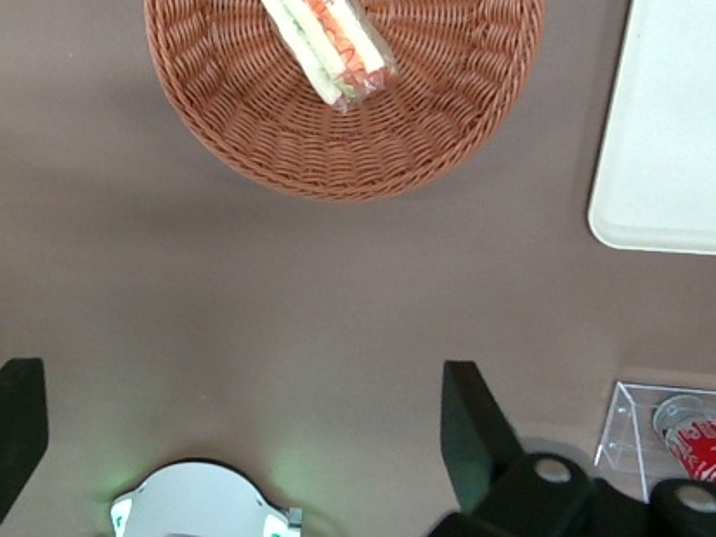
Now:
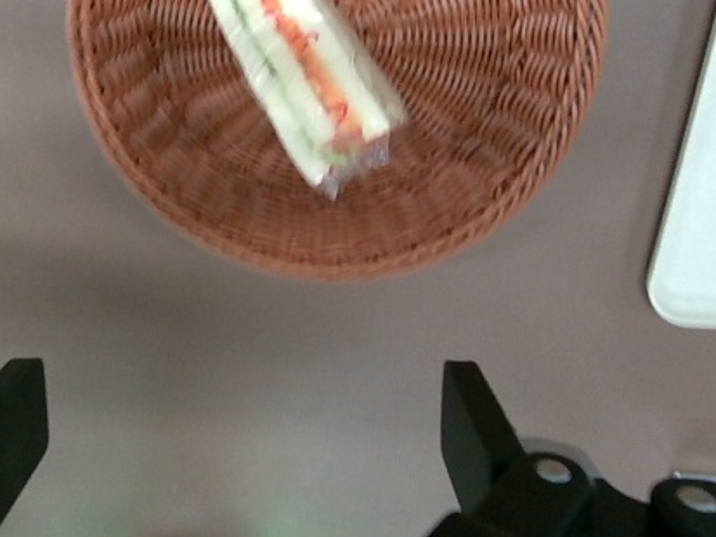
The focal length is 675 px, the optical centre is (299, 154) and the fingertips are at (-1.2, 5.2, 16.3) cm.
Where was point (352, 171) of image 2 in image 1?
[357, 99]
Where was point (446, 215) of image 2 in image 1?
[427, 149]
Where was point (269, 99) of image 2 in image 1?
[296, 47]
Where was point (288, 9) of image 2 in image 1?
out of view
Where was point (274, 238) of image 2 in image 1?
[295, 167]
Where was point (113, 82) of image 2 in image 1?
[175, 42]
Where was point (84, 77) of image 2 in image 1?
[155, 36]
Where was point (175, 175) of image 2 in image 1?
[219, 117]
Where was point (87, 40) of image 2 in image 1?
[159, 8]
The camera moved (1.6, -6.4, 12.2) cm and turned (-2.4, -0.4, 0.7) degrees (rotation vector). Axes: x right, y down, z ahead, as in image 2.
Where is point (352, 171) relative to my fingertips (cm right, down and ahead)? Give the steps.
Match in image 1: (357, 99)
Lens distortion: small
With the camera's turn undone = (357, 99) rotated by (2.4, 0.4, -0.7) degrees = (361, 70)
Disparity in y = 70 - 171 = -101 px
Pixels from centre = 70 - 154 = -84 px
Depth = (focal length · move down - pixels from centre · move ahead) / disparity = (675 · (-6.4) - (-84) · 12.2) / (-101) = (-4320 - (-1024.8)) / (-101) = -3295.2 / (-101) = 32.6 cm
Right of the camera = (x - centre x) · depth / focal length = (352 - 299) · 32.6 / 675 = 2.6 cm
Down from the camera = (y - centre y) · depth / focal length = (171 - 154) · 32.6 / 675 = 0.8 cm
From the fingertips = (right, down, depth) - fingertips = (2.6, 0.8, 32.6) - (-1.2, 5.2, 16.3) = (3.8, -4.4, 16.3) cm
If I closed now, would that point be between the fingertips? no
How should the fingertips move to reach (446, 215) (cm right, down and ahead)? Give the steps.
Match in image 1: (427, 149)
Lens distortion: small
With the camera's turn undone = (427, 149) rotated by (2.4, 0.4, -0.7) degrees = (432, 119)
Disparity in y = 119 - 215 = -96 px
Pixels from centre = 119 - 154 = -35 px
Depth = (focal length · move down - pixels from centre · move ahead) / disparity = (675 · (-6.4) - (-35) · 12.2) / (-96) = (-4320 - (-427)) / (-96) = -3893 / (-96) = 40.6 cm
Right of the camera = (x - centre x) · depth / focal length = (446 - 299) · 40.6 / 675 = 8.8 cm
Down from the camera = (y - centre y) · depth / focal length = (215 - 154) · 40.6 / 675 = 3.7 cm
From the fingertips = (right, down, depth) - fingertips = (8.8, 3.7, 40.6) - (-1.2, 5.2, 16.3) = (10.0, -1.5, 24.3) cm
If I closed now, would that point be between the fingertips? no
